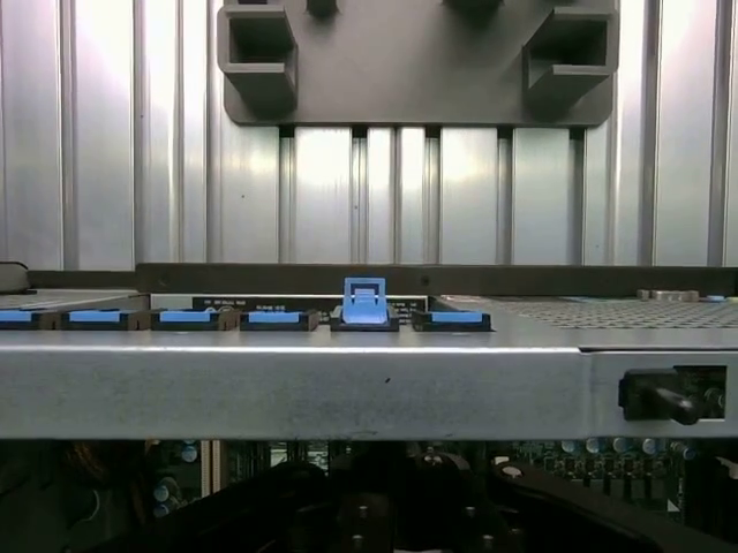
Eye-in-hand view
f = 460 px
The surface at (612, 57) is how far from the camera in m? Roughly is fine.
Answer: 0.20
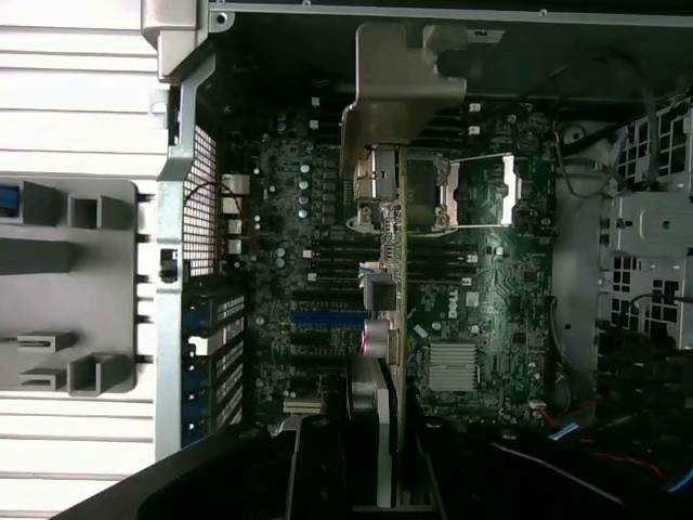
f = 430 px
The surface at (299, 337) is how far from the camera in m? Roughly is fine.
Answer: 0.40
